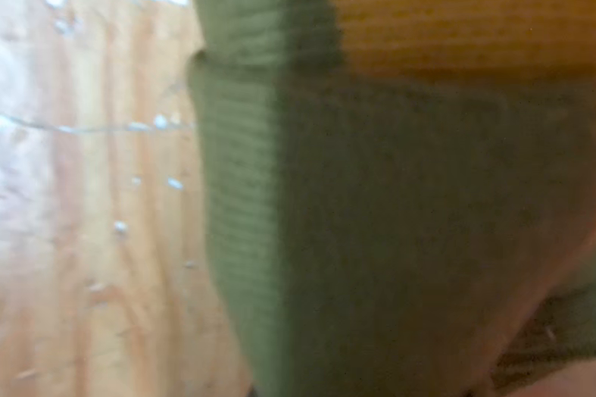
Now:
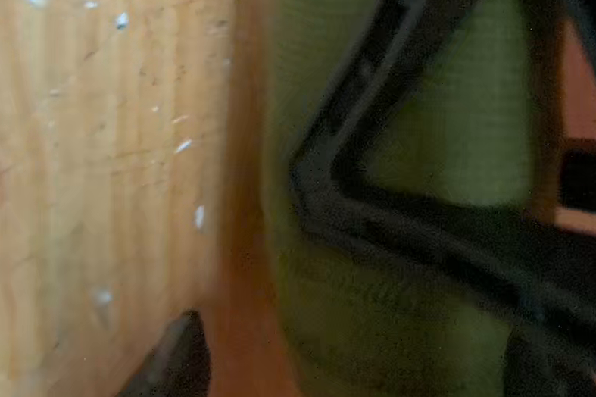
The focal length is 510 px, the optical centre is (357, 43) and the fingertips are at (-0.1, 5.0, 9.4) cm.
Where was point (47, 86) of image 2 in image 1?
[182, 259]
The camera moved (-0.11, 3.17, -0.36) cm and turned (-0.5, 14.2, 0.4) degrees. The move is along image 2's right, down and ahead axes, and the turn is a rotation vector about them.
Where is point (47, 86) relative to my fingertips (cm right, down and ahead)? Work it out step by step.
Same point in image 1: (182, 259)
Lens distortion: small
Without the rotation = (182, 259) rotated by (0.5, -14.2, -0.4) degrees = (27, 283)
Disparity in y = 283 - 86 = 197 px
Pixels from centre = 283 - 43 = 240 px
Depth = (focal length × move down - pixels from centre × move ahead) / disparity = (510 × 3.17 - 240 × (-0.36)) / 197 = (1616.7 - (-86.4)) / 197 = 1703.1 / 197 = 8.6 cm
Right of the camera = (x - centre x) × depth / focal length = (47 - 357) × 8.6 / 510 = -5.2 cm
Down from the camera = (y - centre y) × depth / focal length = (86 - 43) × 8.6 / 510 = 0.7 cm
Offset = (right, down, depth) - fingertips = (-5.2, 0.7, 8.6) - (-0.1, 5.0, 9.4) = (-5.1, -4.3, -0.8) cm
Between the fingers? no
